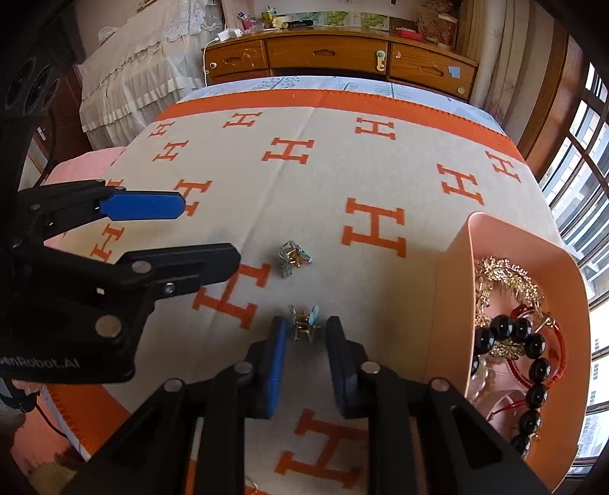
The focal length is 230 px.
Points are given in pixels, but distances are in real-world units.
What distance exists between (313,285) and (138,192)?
12.7cm

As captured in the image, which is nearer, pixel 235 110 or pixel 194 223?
pixel 194 223

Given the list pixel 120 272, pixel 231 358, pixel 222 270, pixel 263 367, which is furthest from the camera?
pixel 231 358

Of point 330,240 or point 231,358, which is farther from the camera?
point 330,240

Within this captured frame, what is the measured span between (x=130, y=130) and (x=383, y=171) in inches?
66.56

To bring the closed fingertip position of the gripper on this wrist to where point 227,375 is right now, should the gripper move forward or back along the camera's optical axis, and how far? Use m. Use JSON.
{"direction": "back", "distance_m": 0.057}

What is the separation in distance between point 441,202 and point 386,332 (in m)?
0.123

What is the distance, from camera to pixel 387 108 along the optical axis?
25.7 cm

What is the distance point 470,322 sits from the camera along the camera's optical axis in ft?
0.258

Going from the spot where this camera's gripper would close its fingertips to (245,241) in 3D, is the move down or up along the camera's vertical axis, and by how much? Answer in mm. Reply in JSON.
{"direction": "up", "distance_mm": 51}

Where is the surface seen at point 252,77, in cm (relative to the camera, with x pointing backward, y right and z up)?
(-78.7, -23.9, 83.7)

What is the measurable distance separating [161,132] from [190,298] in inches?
12.95

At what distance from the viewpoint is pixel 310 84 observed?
1.054 feet

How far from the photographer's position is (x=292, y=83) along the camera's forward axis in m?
0.332

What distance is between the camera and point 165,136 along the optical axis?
27.8cm

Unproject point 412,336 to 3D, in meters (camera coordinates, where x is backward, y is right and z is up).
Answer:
(-0.122, 0.063, -0.044)

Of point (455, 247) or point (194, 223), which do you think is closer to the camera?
point (455, 247)

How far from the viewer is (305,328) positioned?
12.4 centimetres

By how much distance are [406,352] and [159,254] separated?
0.435ft

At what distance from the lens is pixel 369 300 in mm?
136

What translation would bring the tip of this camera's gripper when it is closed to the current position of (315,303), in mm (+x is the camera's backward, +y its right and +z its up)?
(-8, 5, 12)

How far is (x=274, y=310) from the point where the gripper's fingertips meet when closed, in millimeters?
23

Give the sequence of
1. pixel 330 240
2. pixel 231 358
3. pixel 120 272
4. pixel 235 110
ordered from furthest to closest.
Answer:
pixel 235 110
pixel 330 240
pixel 231 358
pixel 120 272

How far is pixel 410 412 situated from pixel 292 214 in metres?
0.148

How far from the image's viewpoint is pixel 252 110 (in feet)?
0.905

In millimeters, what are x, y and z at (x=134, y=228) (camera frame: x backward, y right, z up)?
(-186, -171, 34)

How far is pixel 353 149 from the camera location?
208mm
